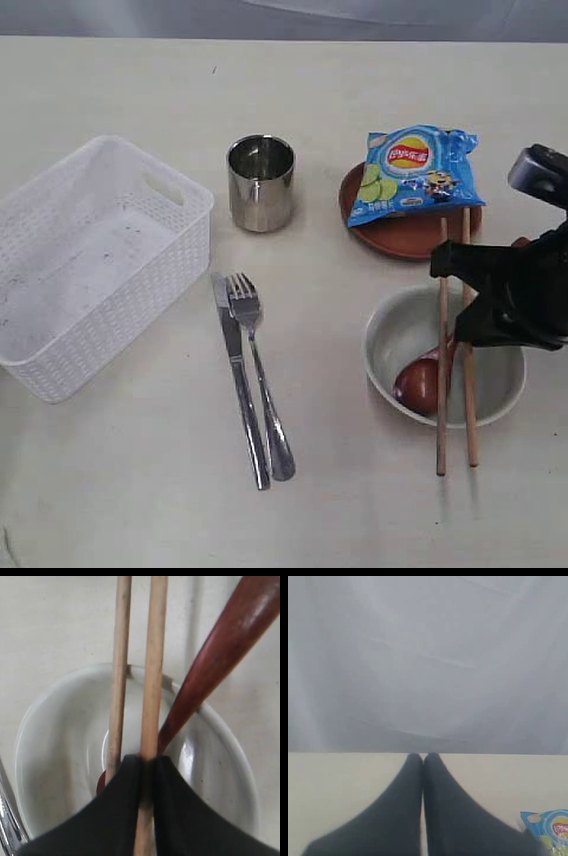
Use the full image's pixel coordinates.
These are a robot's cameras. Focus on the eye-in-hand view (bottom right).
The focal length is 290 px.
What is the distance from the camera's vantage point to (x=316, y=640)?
730 mm

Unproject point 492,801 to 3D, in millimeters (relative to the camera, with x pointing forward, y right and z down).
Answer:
(632, 139, 183)

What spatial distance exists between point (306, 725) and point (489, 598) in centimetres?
63.1

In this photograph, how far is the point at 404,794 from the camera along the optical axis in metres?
0.082

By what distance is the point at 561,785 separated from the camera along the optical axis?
2.444ft

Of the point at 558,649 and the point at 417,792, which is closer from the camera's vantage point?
the point at 417,792

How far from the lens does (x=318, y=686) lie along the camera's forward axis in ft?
2.595

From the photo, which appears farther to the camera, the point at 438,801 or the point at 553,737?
the point at 553,737

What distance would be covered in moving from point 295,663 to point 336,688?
0.396ft

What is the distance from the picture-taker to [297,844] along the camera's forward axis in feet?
1.468

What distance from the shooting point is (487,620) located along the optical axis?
0.818 metres

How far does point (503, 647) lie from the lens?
87.2 cm

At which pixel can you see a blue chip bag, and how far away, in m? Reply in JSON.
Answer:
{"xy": [563, 830], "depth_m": 0.491}

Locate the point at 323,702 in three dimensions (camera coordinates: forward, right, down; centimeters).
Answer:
(81.9, -29.7, -3.8)

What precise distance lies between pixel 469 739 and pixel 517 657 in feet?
1.052

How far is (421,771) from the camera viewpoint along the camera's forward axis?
0.098 meters

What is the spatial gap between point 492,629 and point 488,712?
27.8 cm

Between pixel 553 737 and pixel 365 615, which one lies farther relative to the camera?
pixel 553 737
